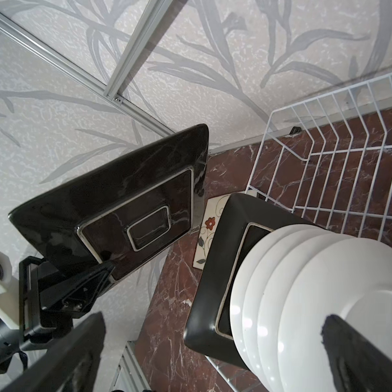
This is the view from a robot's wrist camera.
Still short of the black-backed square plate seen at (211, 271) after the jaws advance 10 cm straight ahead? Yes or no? yes
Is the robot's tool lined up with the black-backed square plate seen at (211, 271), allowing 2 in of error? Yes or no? no
